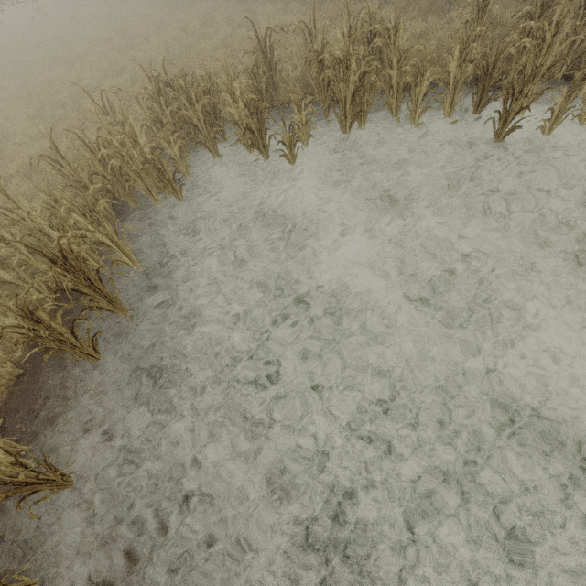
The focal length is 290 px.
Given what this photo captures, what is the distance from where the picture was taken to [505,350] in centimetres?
395

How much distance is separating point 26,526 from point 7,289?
13.7ft

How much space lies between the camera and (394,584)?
2891mm

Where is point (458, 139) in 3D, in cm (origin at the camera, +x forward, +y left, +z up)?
(632, -357, 331)

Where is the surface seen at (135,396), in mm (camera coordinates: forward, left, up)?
(4391, 2367, -1544)

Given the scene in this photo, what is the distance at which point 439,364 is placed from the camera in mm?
3982

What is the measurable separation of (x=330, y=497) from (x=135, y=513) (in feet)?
7.77

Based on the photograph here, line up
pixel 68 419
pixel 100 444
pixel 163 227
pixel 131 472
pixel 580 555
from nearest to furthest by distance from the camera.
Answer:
pixel 580 555 < pixel 131 472 < pixel 100 444 < pixel 68 419 < pixel 163 227

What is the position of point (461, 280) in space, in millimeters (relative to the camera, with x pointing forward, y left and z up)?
(4625, -2652, 195)

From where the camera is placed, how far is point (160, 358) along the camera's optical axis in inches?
184

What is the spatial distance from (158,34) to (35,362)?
16.3 m

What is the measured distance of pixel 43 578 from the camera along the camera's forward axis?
3.33 meters

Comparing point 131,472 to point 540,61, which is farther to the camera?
point 540,61

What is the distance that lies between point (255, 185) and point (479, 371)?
5.67 meters

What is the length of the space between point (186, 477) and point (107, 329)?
296cm

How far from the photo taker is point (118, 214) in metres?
7.03

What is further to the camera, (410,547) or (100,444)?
(100,444)

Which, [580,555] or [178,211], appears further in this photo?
[178,211]

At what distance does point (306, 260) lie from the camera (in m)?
5.35

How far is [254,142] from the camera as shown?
22.5ft

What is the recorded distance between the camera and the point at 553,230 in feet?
15.7

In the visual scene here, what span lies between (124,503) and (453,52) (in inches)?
442

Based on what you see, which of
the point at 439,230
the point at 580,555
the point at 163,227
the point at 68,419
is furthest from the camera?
the point at 163,227
